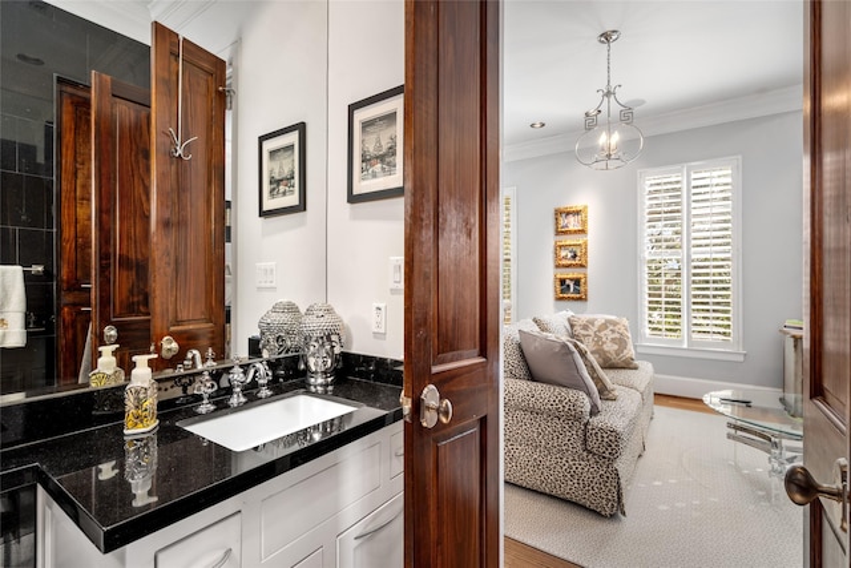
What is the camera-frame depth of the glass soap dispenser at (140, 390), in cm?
105.8
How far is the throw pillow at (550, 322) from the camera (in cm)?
344.7
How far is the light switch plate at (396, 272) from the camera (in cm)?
156.6
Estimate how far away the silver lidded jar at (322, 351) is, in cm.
159.2
